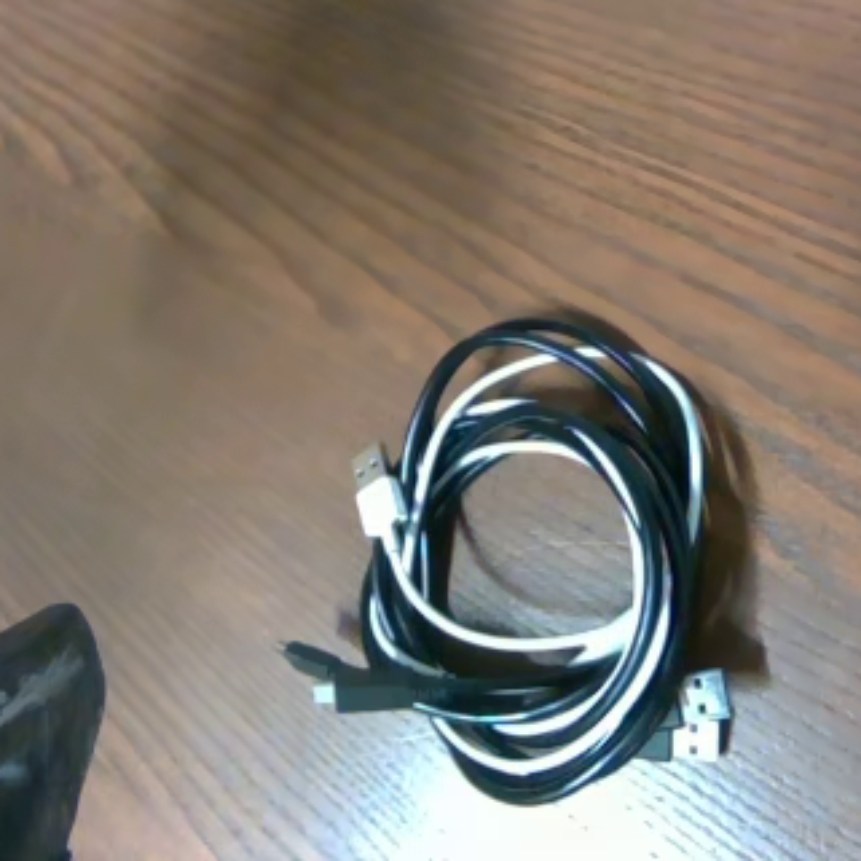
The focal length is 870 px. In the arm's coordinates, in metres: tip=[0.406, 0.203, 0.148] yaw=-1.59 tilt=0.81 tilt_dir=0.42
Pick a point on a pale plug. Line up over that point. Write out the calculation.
Pale plug: at (704, 714)
Spot straight below the gripper: (748, 660)
Gap right in the picture ~ -0.009 m
Gap up in the picture ~ -0.012 m
Picture right, in the arm's axes = (cos(yaw), sin(yaw)) = (cos(-1.59), sin(-1.59)) = (-0.019, -1.000)
Picture up, in the arm's axes = (-sin(yaw), cos(yaw)) = (1.000, -0.019)
Move = gap right * picture right + gap up * picture up = -0.009 * (-0.019, -1.000) + (-0.012) * (1.000, -0.019) = (-0.012, 0.009) m
Target = tip + move = (0.406, 0.203) + (-0.012, 0.009) = (0.394, 0.212) m
Length of the move = sqrt((-0.012)**2 + 0.009**2) = 0.015 m
Lined up before moving (within 0.02 m)? 0.015 < 0.02, so yes
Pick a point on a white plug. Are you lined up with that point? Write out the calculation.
White plug: at (374, 486)
Spot straight below the gripper: (748, 660)
Gap right in the picture ~ -0.102 m
Gap up in the picture ~ 0.048 m
Picture right, in the arm's axes = (cos(yaw), sin(yaw)) = (cos(-1.59), sin(-1.59)) = (-0.019, -1.000)
Picture up, in the arm's axes = (-sin(yaw), cos(yaw)) = (1.000, -0.019)
Move = gap right * picture right + gap up * picture up = -0.102 * (-0.019, -1.000) + 0.048 * (1.000, -0.019) = (0.050, 0.101) m
Target = tip + move = (0.406, 0.203) + (0.050, 0.101) = (0.456, 0.304) m
Length of the move = sqrt(0.050**2 + 0.101**2) = 0.113 m
Lined up (within 0.02 m)? 0.113 >= 0.02, so no
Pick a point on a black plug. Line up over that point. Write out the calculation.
Black plug: at (320, 669)
Spot straight below the gripper: (748, 660)
Gap right in the picture ~ -0.117 m
Gap up in the picture ~ -0.004 m
Picture right, in the arm's axes = (cos(yaw), sin(yaw)) = (cos(-1.59), sin(-1.59)) = (-0.019, -1.000)
Picture up, in the arm's axes = (-sin(yaw), cos(yaw)) = (1.000, -0.019)
Move = gap right * picture right + gap up * picture up = -0.117 * (-0.019, -1.000) + (-0.004) * (1.000, -0.019) = (-0.002, 0.117) m
Target = tip + move = (0.406, 0.203) + (-0.002, 0.117) = (0.404, 0.320) m
Length of the move = sqrt((-0.002)**2 + 0.117**2) = 0.117 m
Lined up before moving (within 0.02 m)? 0.117 >= 0.02, so no
